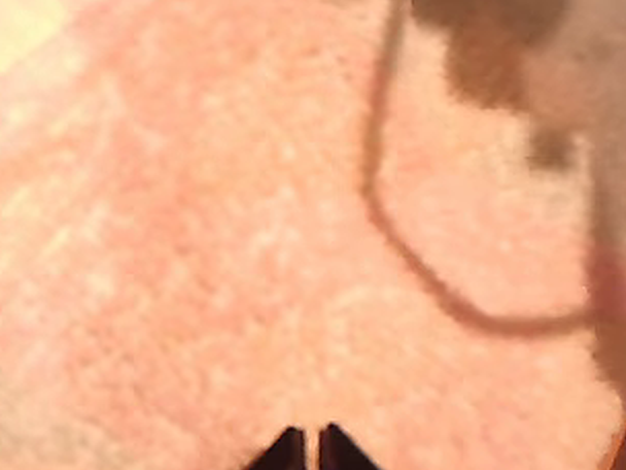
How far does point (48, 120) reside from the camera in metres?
0.154

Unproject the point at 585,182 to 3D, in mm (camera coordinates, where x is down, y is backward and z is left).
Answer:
(-10, -176, -51)

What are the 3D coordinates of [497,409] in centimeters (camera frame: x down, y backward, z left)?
(2.8, -15.1, -3.0)

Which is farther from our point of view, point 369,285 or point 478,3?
point 478,3

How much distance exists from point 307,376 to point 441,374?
2.3 cm

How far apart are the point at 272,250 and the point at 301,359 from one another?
19 millimetres

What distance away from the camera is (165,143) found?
0.505 ft

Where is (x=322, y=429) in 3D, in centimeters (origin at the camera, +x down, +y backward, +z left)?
(3.0, -14.0, -0.1)

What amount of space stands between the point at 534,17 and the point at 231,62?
6.4cm

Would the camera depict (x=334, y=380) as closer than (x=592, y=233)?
Yes

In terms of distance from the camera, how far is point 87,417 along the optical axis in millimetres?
130

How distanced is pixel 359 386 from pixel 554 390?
0.035 metres

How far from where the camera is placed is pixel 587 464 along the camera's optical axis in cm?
15.5

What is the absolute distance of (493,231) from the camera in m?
0.165

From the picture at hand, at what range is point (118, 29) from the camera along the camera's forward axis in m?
0.167

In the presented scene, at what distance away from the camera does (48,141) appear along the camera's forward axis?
0.151 m

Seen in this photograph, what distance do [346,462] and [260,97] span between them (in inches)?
2.84

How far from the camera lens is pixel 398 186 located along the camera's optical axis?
0.534 feet

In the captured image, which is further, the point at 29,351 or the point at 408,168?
the point at 408,168

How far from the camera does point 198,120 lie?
15.8 cm

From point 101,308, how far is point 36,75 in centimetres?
4.7
